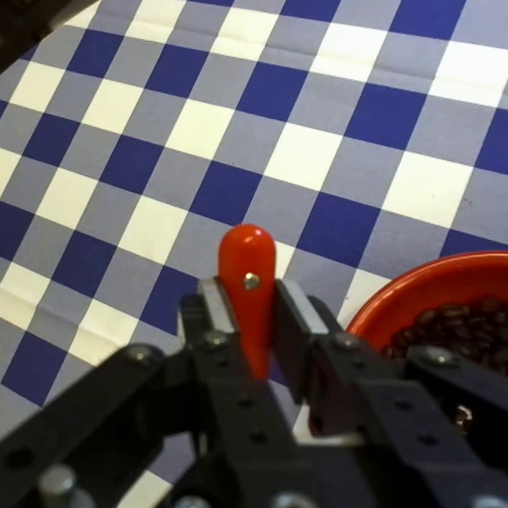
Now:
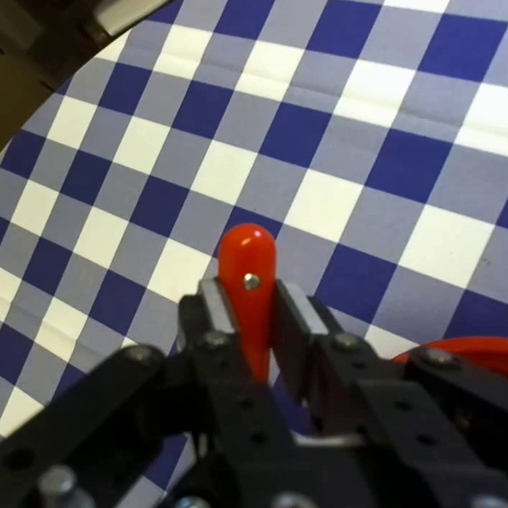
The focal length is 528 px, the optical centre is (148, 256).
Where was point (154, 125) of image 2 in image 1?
[126, 86]
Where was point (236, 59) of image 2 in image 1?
[211, 24]
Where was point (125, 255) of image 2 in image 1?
[94, 214]
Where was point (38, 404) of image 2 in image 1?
out of view
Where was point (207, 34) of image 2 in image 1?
[180, 2]
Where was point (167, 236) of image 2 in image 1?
[140, 193]
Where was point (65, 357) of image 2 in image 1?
[24, 324]
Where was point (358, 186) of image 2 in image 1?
[337, 137]
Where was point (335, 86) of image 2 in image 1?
[310, 47]
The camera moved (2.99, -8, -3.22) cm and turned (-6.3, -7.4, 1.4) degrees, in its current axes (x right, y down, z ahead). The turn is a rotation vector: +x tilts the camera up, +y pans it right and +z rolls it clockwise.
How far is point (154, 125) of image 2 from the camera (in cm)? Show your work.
Match in image 1: (126, 86)
Lens distortion: small
Without the rotation = (126, 86) rotated by (6.3, 7.4, -1.4) degrees = (190, 18)
Disparity in y = 18 - 125 = -107 px
Pixels from centre = 18 - 256 = -238 px
Depth = (focal length * move down - pixels from centre * move ahead) / disparity = (528 * (-8) - (-238) * (-3.22)) / (-107) = (-4224 - 766.36) / (-107) = -4990.36 / (-107) = 46.6 cm
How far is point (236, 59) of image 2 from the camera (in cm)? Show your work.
Match in image 1: (211, 24)
Lens distortion: small
Without the rotation = (211, 24) rotated by (6.3, 7.4, -1.4) degrees = (281, -59)
Disparity in y = -59 - 59 = -118 px
Pixels from centre = -59 - 256 = -315 px
Depth = (focal length * move down - pixels from centre * move ahead) / disparity = (528 * (-8) - (-315) * (-3.22)) / (-118) = (-4224 - 1014.3) / (-118) = -5238.3 / (-118) = 44.4 cm
